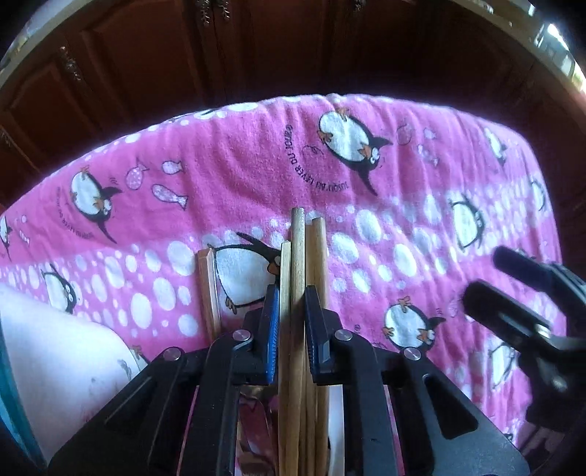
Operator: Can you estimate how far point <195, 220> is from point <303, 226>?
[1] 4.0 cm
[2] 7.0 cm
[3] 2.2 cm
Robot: [2] 7.0 cm
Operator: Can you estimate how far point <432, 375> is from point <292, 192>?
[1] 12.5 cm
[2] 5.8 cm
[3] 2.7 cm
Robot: [1] 12.5 cm
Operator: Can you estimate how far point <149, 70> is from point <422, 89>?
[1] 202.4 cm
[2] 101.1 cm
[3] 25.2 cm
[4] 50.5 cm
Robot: [2] 101.1 cm
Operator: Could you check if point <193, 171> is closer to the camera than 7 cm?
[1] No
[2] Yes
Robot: [1] No
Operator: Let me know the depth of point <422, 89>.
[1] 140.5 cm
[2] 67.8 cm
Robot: [2] 67.8 cm
